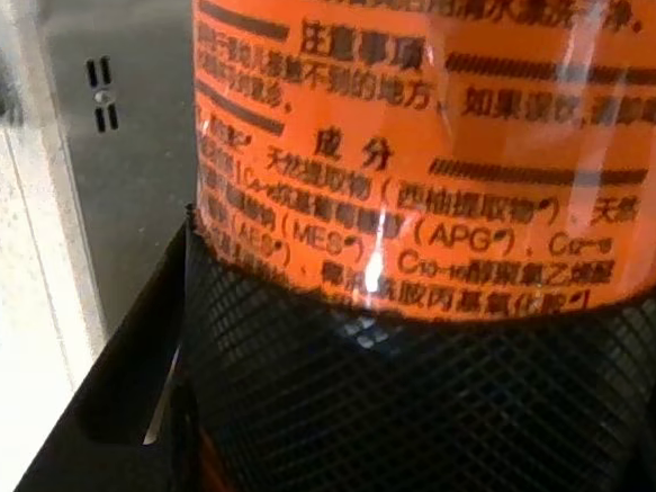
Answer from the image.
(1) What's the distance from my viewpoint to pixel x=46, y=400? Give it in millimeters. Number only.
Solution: 672
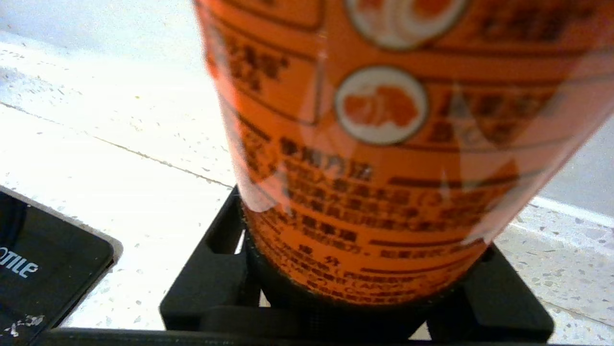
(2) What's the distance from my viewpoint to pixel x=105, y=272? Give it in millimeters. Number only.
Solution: 144
